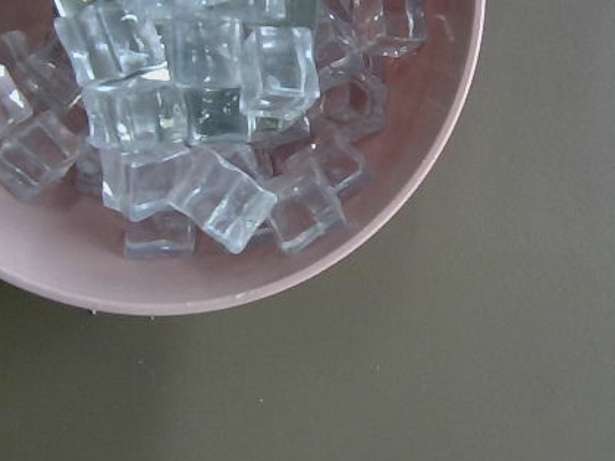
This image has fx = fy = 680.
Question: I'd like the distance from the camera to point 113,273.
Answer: The estimated depth of point 113,273 from the camera is 230 millimetres.

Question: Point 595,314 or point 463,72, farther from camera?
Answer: Of the two, point 595,314 and point 463,72, the farther is point 595,314.

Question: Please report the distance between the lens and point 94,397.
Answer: Point 94,397 appears at a camera distance of 309 millimetres.

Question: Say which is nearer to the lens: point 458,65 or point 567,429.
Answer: Of point 567,429 and point 458,65, the one nearer the lens is point 458,65.

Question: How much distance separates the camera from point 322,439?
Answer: The camera's distance to point 322,439 comes out to 310 millimetres.

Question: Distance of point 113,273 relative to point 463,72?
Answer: Between point 463,72 and point 113,273, the distance is 130 millimetres.

